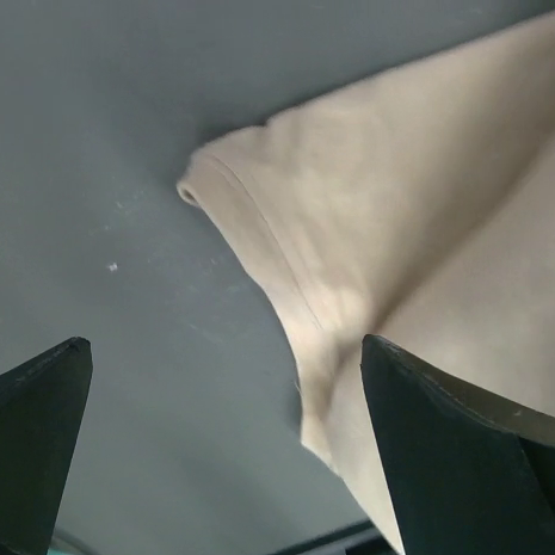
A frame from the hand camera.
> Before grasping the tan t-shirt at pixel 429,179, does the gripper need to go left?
No.
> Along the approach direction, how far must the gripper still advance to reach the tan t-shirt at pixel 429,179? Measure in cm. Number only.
6.7
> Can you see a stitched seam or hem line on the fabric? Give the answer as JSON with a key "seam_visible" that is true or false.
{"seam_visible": true}
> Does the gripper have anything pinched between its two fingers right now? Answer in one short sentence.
No, its fingers are open with nothing pinched between them.
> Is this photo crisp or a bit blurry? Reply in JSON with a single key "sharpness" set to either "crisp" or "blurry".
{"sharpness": "blurry"}
